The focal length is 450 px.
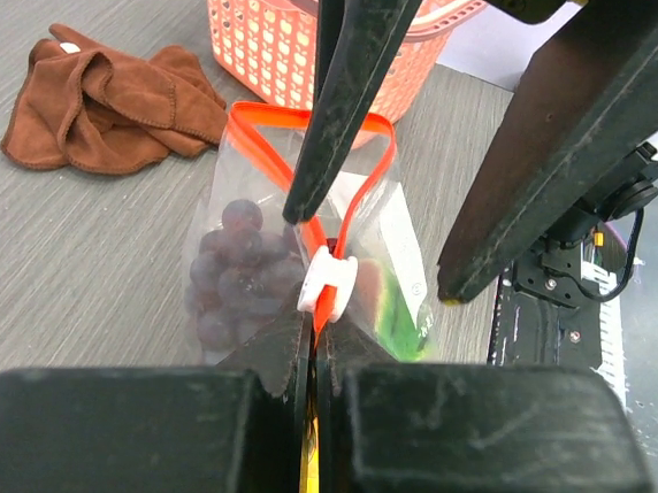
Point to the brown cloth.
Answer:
[106,102]

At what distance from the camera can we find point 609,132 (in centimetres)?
7.5

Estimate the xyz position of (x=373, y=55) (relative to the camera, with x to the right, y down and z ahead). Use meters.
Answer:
(0.007, -0.031, 0.074)

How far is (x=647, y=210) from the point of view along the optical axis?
572mm

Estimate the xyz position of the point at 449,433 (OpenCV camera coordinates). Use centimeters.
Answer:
(0.8, 1.3, 3.2)

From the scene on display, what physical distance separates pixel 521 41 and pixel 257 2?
17.28 inches

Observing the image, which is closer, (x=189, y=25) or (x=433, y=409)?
(x=433, y=409)

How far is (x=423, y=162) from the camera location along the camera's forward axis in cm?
53.6

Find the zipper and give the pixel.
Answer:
(273,109)

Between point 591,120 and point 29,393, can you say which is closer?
point 29,393

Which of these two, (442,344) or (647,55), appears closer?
(647,55)

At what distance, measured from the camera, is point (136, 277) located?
1.259ft

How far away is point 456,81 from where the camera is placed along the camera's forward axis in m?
0.644

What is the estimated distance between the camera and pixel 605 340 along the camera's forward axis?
44.9 cm

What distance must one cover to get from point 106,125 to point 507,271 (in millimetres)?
434

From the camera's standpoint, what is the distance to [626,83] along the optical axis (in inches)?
2.82

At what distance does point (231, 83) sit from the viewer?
1.776ft

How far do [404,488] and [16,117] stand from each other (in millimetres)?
544

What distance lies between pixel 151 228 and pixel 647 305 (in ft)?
1.693
